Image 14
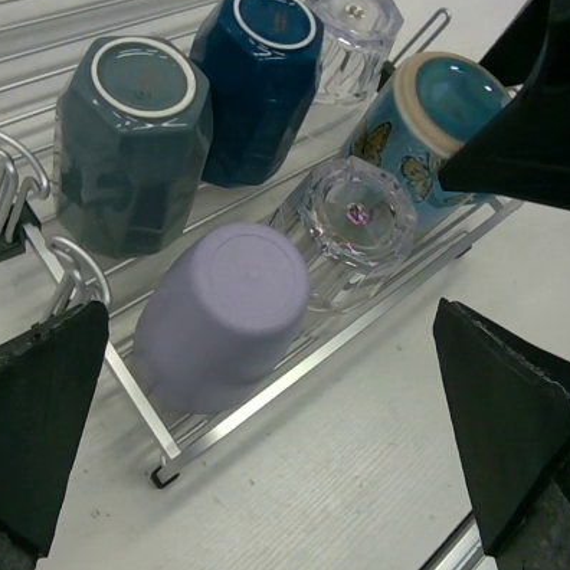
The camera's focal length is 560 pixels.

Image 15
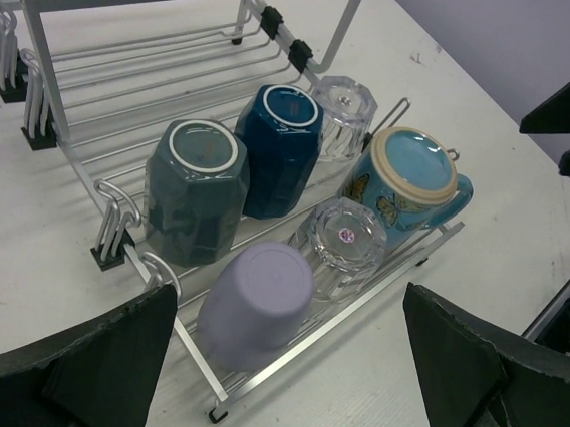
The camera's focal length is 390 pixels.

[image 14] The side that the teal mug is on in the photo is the right.
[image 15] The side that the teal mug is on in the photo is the right.
